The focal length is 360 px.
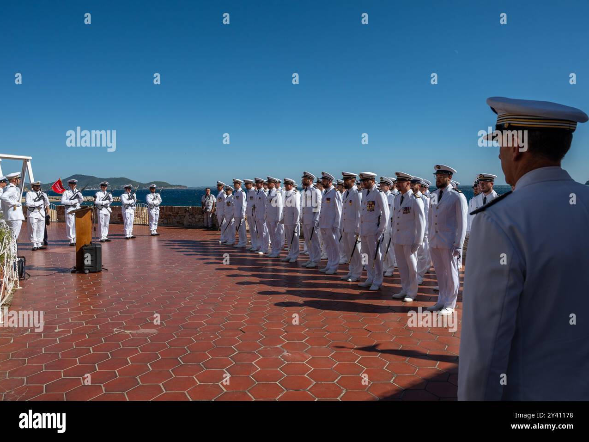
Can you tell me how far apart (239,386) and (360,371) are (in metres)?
1.27

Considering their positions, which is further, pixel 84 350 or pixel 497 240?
pixel 84 350

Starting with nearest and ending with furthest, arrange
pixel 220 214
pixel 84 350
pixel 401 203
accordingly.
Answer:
pixel 84 350, pixel 401 203, pixel 220 214

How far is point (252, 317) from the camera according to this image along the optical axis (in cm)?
549

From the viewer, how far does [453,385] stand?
3509mm

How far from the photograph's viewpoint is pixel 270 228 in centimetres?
1206

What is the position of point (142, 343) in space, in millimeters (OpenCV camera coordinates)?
(-1884, 1525, 4496)

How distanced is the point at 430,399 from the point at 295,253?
7.29m

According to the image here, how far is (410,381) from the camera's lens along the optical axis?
3.60 meters

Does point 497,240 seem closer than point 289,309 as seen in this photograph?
Yes

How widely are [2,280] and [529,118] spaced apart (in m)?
7.75

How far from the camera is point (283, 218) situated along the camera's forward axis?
11009 mm

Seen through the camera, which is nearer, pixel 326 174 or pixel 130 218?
pixel 326 174

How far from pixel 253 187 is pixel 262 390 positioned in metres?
10.3

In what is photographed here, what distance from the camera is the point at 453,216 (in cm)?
589

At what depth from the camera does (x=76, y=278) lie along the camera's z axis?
7.98 m

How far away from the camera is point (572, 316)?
3.78ft

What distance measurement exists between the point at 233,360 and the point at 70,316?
3107 mm

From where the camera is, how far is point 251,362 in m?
3.98

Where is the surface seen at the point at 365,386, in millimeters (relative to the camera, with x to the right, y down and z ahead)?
(686, 1604, 3503)

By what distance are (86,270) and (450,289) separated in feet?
25.5

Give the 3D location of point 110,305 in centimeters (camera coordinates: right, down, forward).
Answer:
(-307, 141, 602)

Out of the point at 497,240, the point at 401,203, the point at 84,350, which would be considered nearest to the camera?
the point at 497,240
